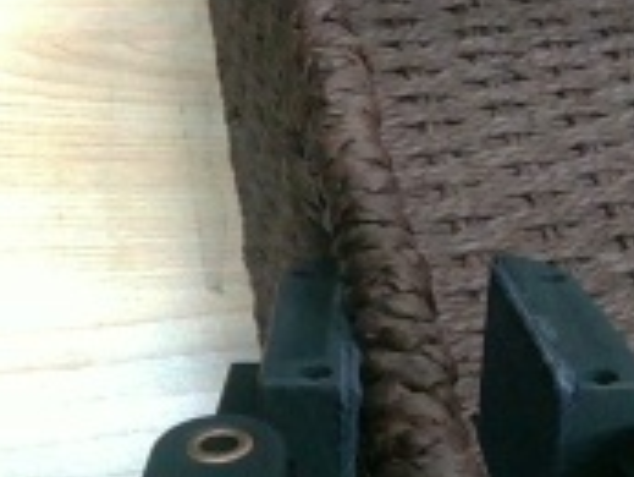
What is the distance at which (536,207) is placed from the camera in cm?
22.6

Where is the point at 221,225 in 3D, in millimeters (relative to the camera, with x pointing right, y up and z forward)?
(-27, 3, 230)

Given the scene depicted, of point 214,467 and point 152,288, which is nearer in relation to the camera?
point 214,467

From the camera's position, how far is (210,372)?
20.3 cm

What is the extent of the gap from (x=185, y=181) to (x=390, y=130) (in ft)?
0.205

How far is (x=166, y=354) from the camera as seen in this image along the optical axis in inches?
8.09

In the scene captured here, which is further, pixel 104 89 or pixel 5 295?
pixel 104 89

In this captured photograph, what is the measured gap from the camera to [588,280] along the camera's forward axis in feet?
0.701

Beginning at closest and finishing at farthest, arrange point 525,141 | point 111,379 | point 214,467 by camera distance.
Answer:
point 214,467 < point 111,379 < point 525,141

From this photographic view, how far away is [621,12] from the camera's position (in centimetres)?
27.9

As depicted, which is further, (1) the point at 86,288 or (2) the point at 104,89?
(2) the point at 104,89

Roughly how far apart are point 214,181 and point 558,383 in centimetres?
17.4

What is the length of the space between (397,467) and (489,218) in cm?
15.1

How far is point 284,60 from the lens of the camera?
0.165 meters

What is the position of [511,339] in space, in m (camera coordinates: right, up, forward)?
(0.023, -0.012, 0.091)

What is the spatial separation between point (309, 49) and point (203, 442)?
0.091 m

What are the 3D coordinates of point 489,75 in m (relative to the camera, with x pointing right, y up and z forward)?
(0.055, 0.051, 0.254)

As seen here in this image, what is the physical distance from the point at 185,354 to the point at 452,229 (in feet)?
0.262

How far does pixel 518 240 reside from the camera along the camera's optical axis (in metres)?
0.219

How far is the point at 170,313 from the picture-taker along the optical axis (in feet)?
0.696

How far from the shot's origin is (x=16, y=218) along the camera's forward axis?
0.225m

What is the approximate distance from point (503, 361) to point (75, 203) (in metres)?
0.165

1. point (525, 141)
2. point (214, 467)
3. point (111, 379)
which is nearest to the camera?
point (214, 467)
